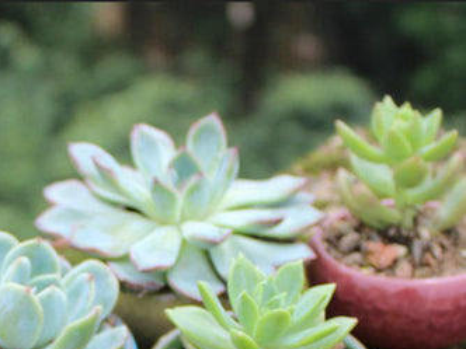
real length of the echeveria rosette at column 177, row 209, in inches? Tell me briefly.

Probably 4.0 inches.

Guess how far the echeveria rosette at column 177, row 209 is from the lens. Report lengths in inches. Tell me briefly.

It's 22.9 inches away.

